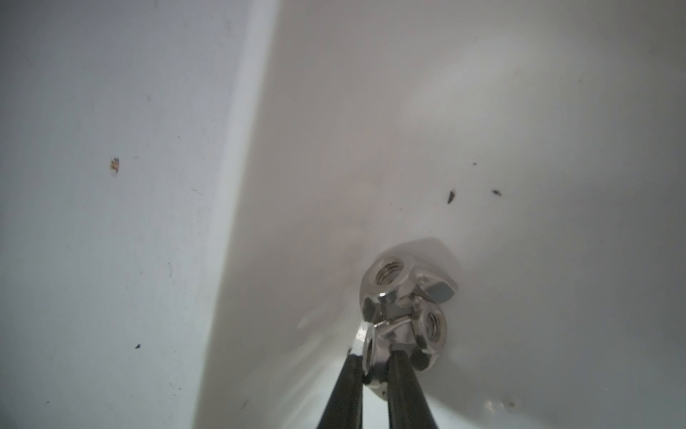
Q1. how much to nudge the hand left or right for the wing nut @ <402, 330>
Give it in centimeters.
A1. That's 1.6 centimeters right.

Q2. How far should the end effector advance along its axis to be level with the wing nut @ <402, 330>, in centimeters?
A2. Something like 0.6 centimeters.

